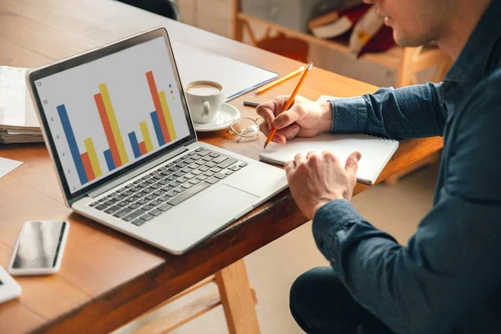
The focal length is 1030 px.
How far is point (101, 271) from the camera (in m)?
1.310
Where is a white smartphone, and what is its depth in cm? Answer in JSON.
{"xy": [39, 248], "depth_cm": 134.1}
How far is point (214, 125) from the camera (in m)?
1.629
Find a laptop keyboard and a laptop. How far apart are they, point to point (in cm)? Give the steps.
Laptop keyboard: pixel (168, 185), depth ≈ 145.8 cm
Laptop: pixel (142, 147), depth ≈ 149.9 cm
Difference across the image ≈ 6.9 cm
Depth difference = 149.9 - 145.8 = 4.1 cm
Distance = sqrt(difference across the image^2 + depth difference^2) = sqrt(6.9^2 + 4.1^2) = 8.0 cm
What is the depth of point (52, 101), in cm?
139.3
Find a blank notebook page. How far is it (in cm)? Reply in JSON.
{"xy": [341, 149], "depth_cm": 157.3}
